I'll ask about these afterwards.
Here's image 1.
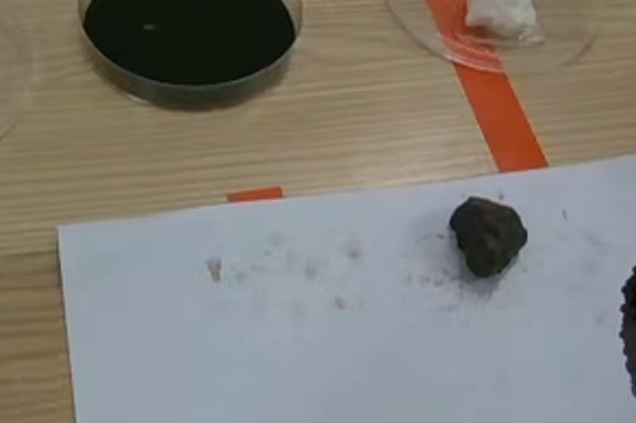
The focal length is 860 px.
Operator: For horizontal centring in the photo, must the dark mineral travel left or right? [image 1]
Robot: left
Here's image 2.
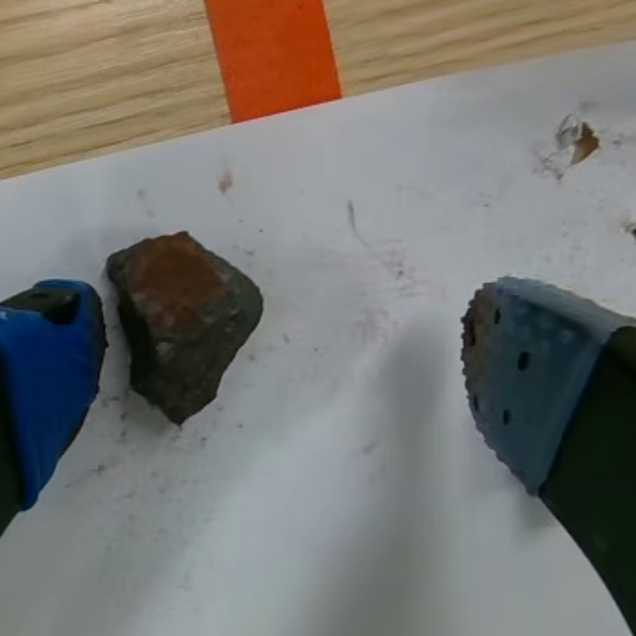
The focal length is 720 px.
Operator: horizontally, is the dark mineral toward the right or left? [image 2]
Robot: left
